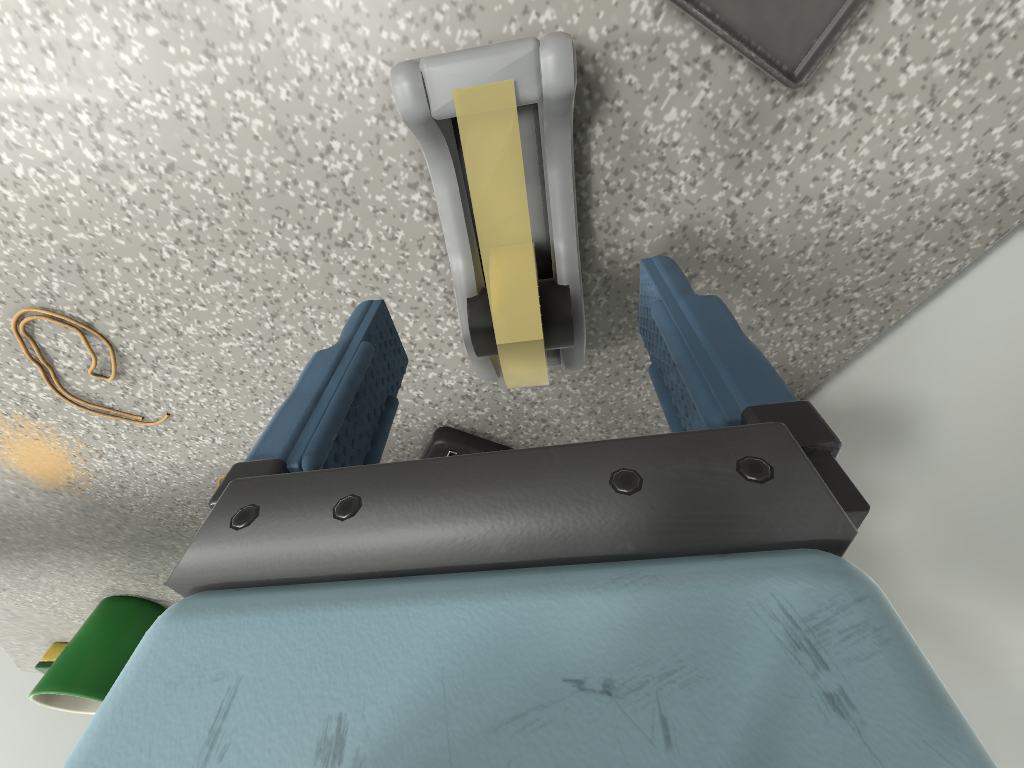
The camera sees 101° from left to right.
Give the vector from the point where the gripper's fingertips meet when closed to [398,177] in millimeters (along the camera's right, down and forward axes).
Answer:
(-54, -72, 46)

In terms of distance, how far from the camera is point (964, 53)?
16.6 cm

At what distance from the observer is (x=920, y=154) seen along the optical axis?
0.188 m

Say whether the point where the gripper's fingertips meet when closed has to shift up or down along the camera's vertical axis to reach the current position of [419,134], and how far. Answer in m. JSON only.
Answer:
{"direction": "up", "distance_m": 0.062}

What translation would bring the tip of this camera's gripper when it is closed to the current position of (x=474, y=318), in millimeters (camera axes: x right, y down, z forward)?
(-17, -4, 34)

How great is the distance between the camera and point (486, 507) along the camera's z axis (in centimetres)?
6.2

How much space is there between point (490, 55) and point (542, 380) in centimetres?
11.6

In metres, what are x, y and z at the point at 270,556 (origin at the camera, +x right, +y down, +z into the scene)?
(-0.036, 0.025, 0.062)

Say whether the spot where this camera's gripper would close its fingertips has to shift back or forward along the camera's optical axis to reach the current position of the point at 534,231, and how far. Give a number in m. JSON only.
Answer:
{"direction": "forward", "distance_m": 0.039}

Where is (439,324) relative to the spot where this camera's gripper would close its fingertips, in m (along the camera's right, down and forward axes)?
(-0.044, -0.010, 0.097)

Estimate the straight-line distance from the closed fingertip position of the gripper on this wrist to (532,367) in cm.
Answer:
3.3

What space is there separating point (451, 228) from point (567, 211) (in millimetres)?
49

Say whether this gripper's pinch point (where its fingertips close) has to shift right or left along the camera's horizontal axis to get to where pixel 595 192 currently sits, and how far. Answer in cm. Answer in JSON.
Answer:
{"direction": "right", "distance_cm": 3.9}

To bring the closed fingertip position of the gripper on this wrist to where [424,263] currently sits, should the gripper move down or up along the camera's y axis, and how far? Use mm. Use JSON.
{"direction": "up", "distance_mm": 39}

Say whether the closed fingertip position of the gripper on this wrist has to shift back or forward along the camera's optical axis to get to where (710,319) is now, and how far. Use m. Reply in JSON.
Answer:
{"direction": "back", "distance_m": 0.048}

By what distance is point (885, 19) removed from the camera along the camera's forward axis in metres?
0.160

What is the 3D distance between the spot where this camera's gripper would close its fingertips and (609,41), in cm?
11.6

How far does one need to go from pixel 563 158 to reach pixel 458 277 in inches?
2.53

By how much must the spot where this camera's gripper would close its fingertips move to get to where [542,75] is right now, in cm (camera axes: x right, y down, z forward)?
(0.9, -6.9, -2.4)

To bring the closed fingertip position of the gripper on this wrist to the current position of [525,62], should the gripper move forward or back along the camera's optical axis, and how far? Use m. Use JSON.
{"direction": "back", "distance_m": 0.026}
